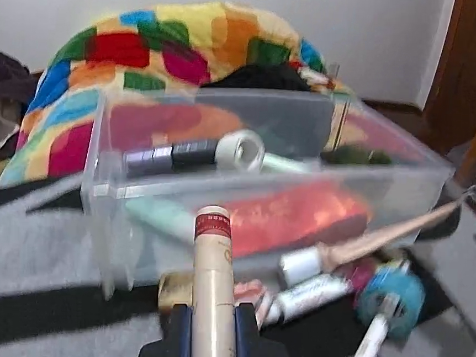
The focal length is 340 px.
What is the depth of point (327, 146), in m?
0.36
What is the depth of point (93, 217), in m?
0.16
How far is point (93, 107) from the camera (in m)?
0.59
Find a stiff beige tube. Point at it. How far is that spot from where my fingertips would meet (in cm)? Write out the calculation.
Where the fingertips would meet: pixel (214, 317), depth ≈ 13.1 cm
Stiff beige tube: pixel (212, 309), depth ≈ 11.3 cm
Ahead = object depth - fingertip depth = 11.3 - 13.1 = -1.8 cm
Right of the fingertips ≈ -0.1 cm
Down from the fingertips ≈ -0.8 cm
Straight-line distance = sqrt(ahead^2 + right^2 + down^2) = sqrt((-1.8)^2 + (-0.1)^2 + (-0.8)^2) = 2.0 cm
